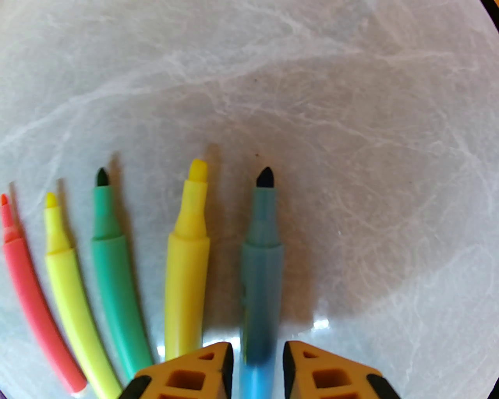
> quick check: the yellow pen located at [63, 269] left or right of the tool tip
Left.
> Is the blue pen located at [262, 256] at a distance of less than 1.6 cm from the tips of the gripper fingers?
Nope.
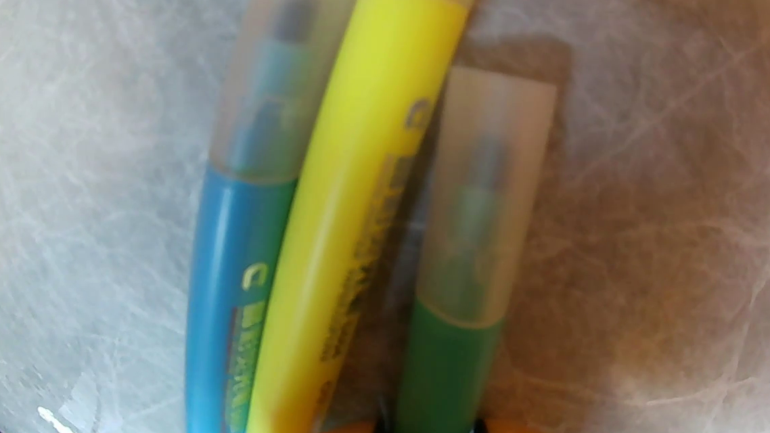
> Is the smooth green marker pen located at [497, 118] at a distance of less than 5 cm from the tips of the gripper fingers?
Nope.
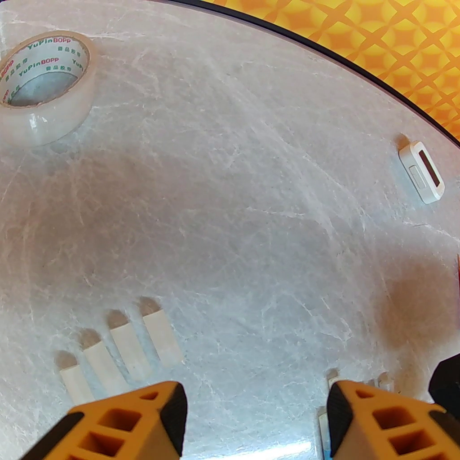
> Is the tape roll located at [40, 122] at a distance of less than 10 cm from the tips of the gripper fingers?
Nope.
